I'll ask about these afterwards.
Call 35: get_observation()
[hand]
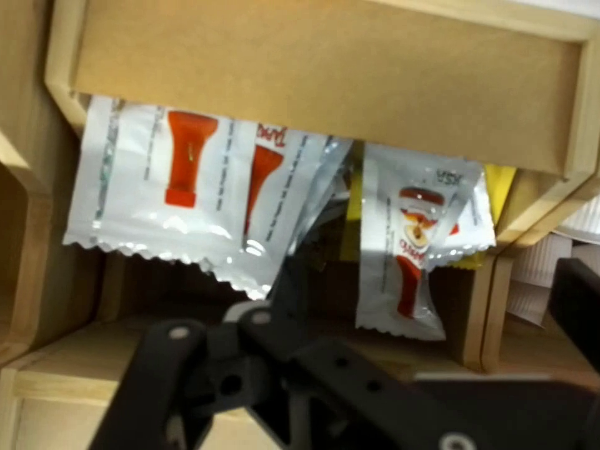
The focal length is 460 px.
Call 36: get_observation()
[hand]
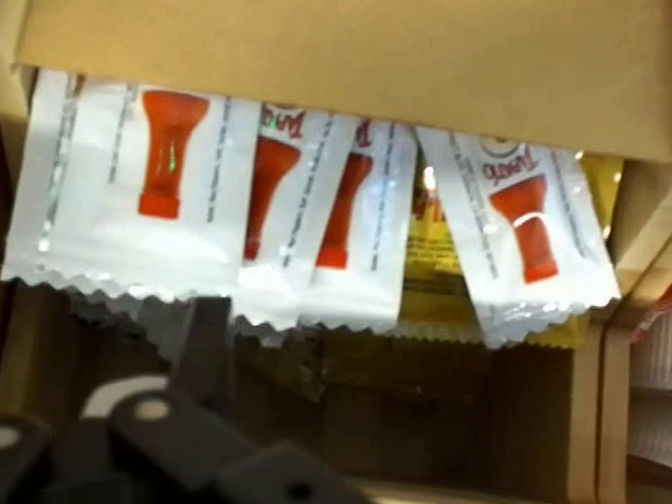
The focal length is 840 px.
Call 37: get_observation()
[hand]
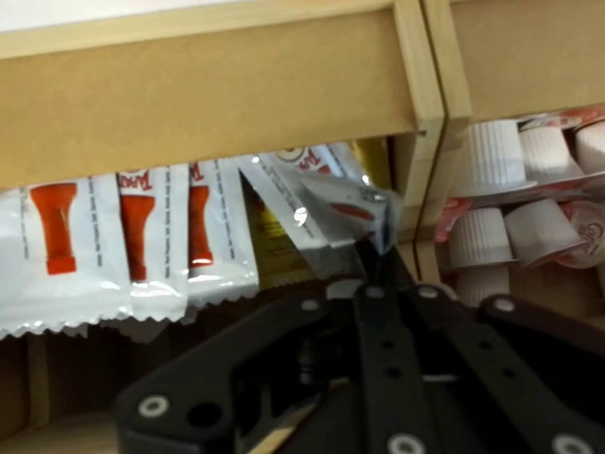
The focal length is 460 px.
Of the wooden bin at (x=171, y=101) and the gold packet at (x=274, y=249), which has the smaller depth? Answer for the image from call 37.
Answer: the wooden bin
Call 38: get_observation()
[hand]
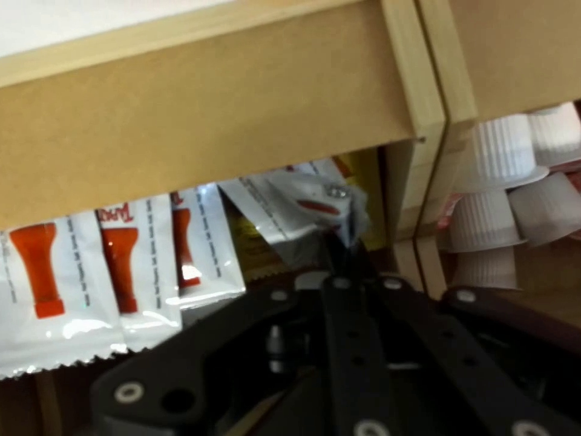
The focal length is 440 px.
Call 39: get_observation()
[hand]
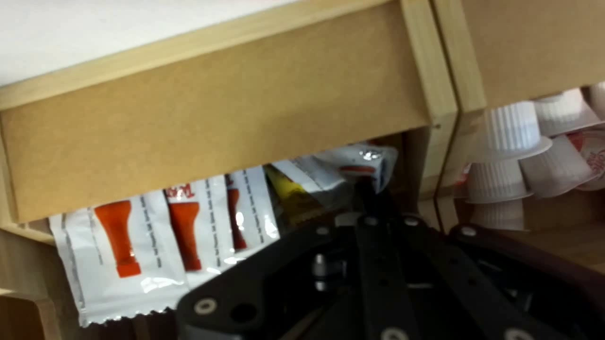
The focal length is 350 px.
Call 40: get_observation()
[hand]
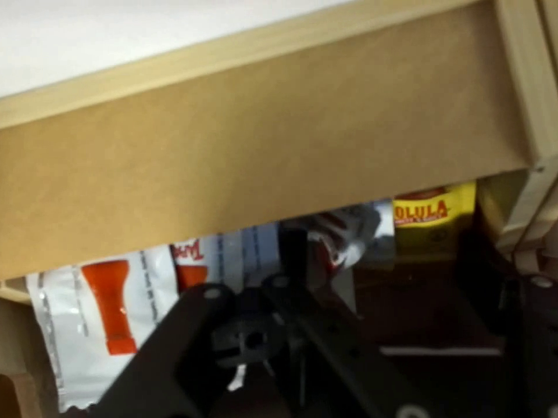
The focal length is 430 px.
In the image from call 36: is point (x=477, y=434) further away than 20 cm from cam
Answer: yes
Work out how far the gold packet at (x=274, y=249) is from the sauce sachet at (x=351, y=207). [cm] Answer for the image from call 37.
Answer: approximately 3.2 cm
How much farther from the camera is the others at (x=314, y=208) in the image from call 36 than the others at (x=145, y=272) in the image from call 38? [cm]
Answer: 5.7 cm
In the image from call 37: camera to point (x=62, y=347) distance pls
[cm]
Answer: approximately 19.7 cm
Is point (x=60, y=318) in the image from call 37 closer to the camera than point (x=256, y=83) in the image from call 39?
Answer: no
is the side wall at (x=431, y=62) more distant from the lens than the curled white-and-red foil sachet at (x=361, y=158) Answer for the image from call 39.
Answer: no
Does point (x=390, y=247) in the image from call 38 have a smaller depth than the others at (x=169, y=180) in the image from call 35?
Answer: no
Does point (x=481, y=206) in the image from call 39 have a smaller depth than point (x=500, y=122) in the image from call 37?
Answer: no
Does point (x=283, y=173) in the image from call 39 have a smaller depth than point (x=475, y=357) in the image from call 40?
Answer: no
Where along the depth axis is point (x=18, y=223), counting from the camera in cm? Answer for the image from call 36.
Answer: approximately 18.2 cm
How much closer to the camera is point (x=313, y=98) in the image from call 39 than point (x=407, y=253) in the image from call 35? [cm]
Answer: 5.0 cm
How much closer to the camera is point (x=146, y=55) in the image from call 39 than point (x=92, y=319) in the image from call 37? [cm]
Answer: 2.5 cm
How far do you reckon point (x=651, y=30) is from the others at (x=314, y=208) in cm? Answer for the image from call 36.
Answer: approximately 8.8 cm
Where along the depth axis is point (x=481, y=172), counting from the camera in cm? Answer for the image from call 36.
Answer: approximately 20.2 cm
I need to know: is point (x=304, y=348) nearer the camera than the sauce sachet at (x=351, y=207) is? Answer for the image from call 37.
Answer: yes
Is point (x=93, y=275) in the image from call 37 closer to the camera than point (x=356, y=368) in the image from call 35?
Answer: no
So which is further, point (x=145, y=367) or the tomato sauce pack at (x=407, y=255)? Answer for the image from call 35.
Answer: the tomato sauce pack at (x=407, y=255)
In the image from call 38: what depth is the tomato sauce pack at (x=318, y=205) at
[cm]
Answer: approximately 15.1 cm
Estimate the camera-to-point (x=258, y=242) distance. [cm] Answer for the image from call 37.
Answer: approximately 16.6 cm
